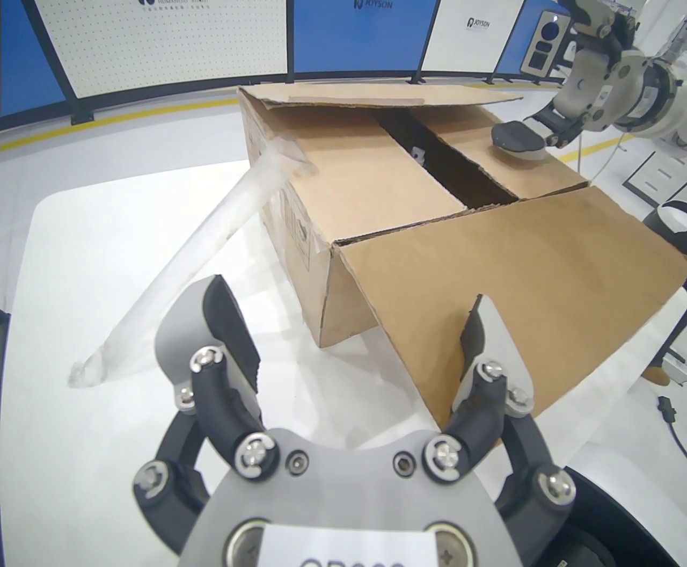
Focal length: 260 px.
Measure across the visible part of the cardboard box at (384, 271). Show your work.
Real size ≈ 27.2 cm
Edge pixels: (318, 344), (495, 149)
Size in pixels = sqrt((495 - 318)^2 + (344 - 149)^2) = 263 px
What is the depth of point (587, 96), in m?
0.205
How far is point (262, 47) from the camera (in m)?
1.753
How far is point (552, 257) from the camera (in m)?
0.163
